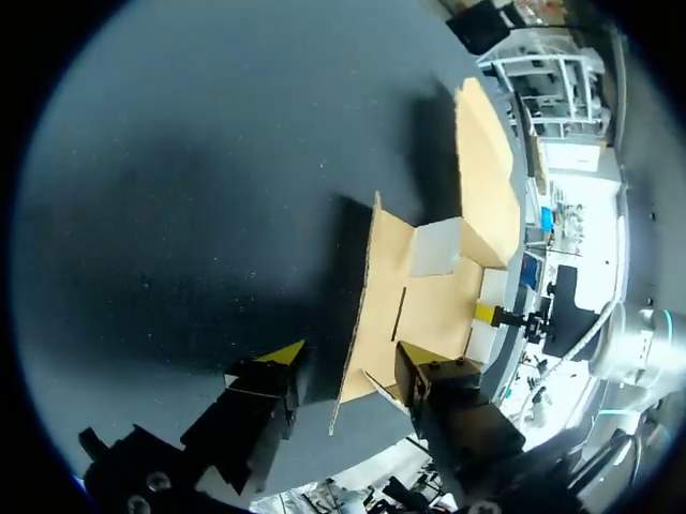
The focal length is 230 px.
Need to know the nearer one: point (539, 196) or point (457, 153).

point (457, 153)

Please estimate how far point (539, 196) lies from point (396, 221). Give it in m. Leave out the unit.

1.640

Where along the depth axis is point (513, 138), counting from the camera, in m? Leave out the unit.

0.459

